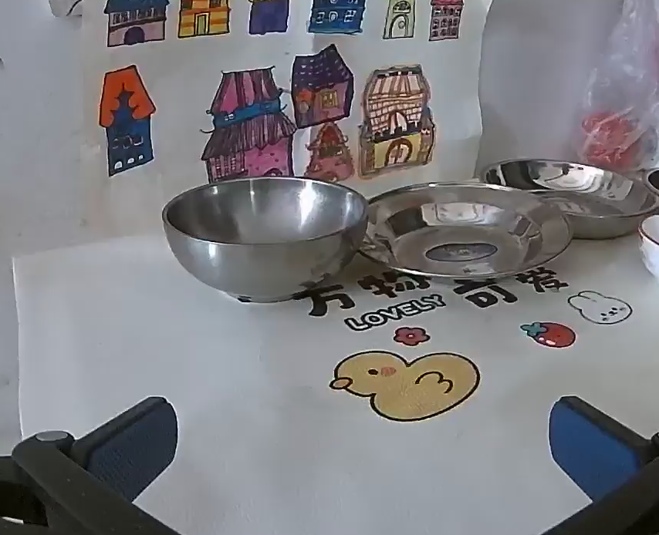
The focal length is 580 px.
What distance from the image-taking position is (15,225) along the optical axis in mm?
397

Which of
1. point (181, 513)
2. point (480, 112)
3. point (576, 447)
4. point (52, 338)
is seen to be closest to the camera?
point (576, 447)

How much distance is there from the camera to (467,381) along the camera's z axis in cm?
27.3

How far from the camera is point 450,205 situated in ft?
1.436

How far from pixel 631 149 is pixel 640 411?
16.67 inches

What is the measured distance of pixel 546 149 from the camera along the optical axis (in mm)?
627

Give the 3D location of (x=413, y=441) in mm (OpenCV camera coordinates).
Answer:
(35, 74, 237)

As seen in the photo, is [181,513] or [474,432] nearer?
[181,513]

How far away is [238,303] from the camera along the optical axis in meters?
0.346

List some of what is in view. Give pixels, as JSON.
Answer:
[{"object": "steel bowl", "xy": [266, 234]}]

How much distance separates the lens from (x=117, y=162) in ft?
1.375

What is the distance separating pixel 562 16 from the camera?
56.7 centimetres

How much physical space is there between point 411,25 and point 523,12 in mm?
146

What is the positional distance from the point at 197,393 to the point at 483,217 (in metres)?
0.263

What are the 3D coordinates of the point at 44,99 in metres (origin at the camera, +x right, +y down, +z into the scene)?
(-0.210, -0.122, 0.374)

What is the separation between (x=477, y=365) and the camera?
0.937 ft

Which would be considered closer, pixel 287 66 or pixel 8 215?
pixel 8 215

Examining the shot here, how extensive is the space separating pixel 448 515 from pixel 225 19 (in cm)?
37.8
